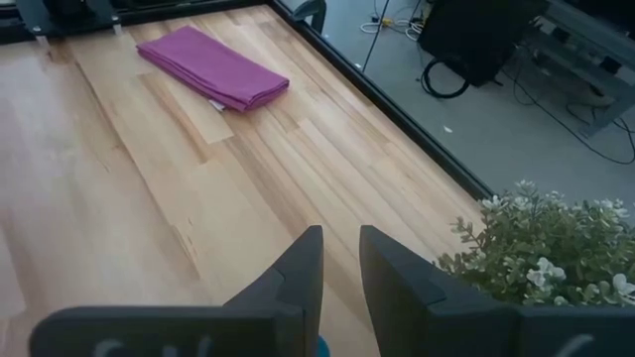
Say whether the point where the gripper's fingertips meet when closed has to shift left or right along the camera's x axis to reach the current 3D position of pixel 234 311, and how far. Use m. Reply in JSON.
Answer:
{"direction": "left", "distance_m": 0.019}

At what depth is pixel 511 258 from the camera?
0.243 m

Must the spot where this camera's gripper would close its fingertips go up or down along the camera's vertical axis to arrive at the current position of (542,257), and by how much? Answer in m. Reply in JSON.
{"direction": "down", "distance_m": 0.034}

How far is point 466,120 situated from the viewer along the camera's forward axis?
204.8 cm

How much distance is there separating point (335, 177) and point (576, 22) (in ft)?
7.794

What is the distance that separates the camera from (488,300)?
0.060 meters

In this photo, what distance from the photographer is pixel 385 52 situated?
232.0cm

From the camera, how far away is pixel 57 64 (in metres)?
0.471

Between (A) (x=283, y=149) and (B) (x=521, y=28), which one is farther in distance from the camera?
(B) (x=521, y=28)

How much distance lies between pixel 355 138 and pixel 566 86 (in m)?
2.823

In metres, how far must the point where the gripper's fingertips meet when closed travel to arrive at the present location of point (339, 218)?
0.315

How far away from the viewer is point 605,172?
205.9cm

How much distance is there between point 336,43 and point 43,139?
7.009ft

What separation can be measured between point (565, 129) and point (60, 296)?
281.5cm

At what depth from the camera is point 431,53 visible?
238.7 centimetres

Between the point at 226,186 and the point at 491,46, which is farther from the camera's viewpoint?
the point at 491,46

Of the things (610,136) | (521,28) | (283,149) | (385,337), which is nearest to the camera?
(385,337)

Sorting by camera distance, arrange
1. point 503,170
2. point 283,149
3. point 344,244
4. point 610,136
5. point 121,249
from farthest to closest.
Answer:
1. point 610,136
2. point 503,170
3. point 283,149
4. point 344,244
5. point 121,249

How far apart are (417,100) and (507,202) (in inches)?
75.74

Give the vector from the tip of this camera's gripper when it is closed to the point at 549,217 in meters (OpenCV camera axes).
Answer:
(0.165, 0.011, 0.129)

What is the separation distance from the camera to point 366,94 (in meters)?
0.583

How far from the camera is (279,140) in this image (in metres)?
0.477

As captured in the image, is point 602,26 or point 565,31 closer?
point 602,26

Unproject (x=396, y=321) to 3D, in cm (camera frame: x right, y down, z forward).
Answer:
(1.9, 3.3, 7.5)

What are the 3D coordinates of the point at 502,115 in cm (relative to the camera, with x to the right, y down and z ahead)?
(126.8, -43.1, 216.3)

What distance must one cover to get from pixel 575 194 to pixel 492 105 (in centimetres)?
75.6

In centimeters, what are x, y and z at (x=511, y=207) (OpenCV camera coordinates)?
(16.4, 2.4, 26.8)
